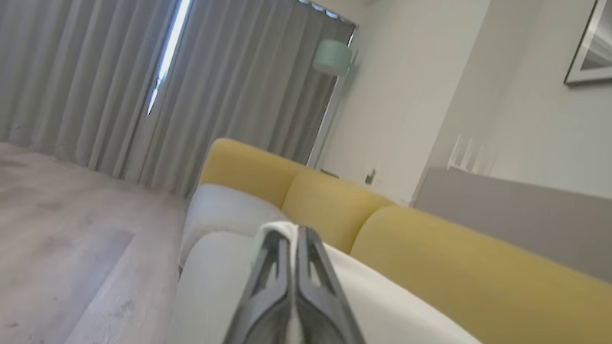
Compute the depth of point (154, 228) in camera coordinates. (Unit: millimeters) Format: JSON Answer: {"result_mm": 2176}
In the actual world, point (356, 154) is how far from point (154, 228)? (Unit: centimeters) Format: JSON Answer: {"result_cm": 139.0}
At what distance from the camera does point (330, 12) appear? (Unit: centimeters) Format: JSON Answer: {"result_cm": 354.4}
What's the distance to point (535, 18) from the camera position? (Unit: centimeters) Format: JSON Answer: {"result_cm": 185.7}
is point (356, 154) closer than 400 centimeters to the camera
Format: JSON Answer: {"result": true}
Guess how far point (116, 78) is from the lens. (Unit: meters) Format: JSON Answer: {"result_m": 3.091}
